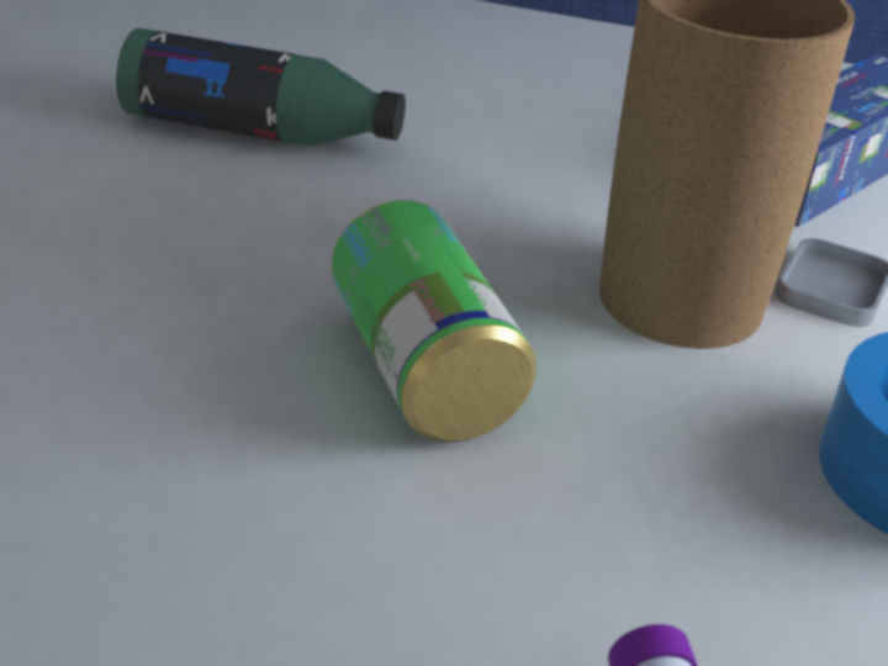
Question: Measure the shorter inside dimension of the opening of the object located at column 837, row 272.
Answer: 2.0 inches

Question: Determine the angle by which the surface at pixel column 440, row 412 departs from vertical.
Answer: 0 deg

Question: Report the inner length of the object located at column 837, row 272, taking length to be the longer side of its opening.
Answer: 2.4 inches

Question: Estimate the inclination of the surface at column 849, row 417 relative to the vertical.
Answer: 0 deg

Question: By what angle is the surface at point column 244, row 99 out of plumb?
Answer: 16 deg

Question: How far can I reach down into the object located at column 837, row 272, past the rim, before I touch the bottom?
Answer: 0.4 inches

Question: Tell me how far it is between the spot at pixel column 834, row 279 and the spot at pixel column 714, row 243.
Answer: 5.5 inches

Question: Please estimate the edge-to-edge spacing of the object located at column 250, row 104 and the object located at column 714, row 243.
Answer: 6.6 inches

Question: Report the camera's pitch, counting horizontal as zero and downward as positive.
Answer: 36 deg

